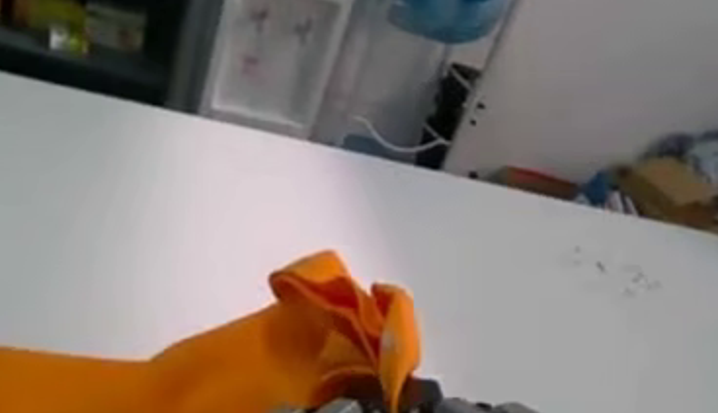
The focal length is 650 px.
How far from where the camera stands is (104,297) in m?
0.377

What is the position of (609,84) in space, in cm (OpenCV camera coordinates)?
(87.1, -42.0, 226.4)

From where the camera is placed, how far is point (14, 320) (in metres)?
0.338

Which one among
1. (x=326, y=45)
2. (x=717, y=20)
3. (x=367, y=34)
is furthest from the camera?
(x=717, y=20)

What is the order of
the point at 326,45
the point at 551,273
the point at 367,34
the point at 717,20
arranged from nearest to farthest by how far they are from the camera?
the point at 551,273 → the point at 326,45 → the point at 367,34 → the point at 717,20

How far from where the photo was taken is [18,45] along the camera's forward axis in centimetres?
149.4

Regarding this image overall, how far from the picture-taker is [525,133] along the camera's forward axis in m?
2.287

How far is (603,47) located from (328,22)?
3.593 feet

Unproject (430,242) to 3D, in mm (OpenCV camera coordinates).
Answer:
(64, 33, 580)

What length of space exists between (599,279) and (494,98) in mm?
1615

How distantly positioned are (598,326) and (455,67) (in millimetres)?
1533

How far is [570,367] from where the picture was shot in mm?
486

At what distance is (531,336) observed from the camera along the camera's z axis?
50.6 cm

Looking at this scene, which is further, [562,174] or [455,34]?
[562,174]

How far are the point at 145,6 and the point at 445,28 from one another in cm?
79.7

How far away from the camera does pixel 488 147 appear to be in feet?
7.475

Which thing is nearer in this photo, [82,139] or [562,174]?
[82,139]

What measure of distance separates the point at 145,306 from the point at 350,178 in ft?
0.977

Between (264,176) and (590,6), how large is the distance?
182.8 centimetres

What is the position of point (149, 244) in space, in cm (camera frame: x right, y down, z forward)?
(-14.3, 2.6, 43.7)

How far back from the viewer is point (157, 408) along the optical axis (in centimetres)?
26.5

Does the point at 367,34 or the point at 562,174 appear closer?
the point at 367,34

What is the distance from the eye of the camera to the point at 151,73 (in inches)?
64.61
